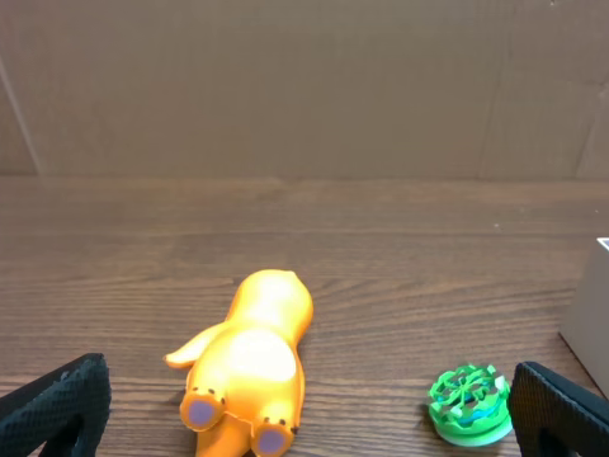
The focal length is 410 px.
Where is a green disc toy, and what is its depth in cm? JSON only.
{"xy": [470, 391], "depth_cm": 24.7}
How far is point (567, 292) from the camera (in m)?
0.38
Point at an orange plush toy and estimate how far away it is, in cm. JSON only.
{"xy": [241, 405], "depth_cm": 20.9}
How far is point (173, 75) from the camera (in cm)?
53.7
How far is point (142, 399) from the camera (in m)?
0.28
